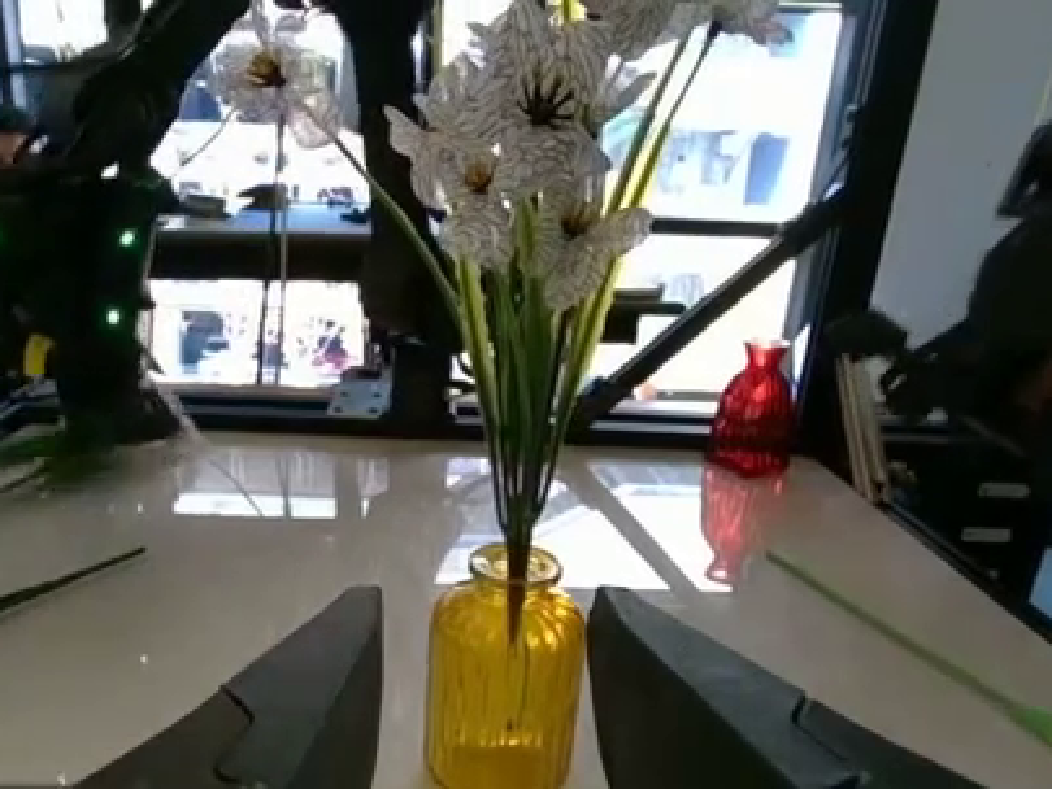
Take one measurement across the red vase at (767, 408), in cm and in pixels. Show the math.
Physical span ≈ 6.5 cm
Edge pixels: (721, 401), (795, 413)
Apparent span = √((795 − 721)² + (413 − 401)²) = 75 px
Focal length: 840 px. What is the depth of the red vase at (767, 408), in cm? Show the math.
Distance from the camera = focal length × physical span / apparent span = 840 × 6.5 / 75 = 72.8 cm
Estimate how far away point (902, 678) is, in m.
0.452
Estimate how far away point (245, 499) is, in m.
0.661
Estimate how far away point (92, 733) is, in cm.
38.6
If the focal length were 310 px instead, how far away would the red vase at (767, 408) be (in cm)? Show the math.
Distance from the camera = focal length × physical span / apparent span = 310 × 6.5 / 75 = 26.9 cm
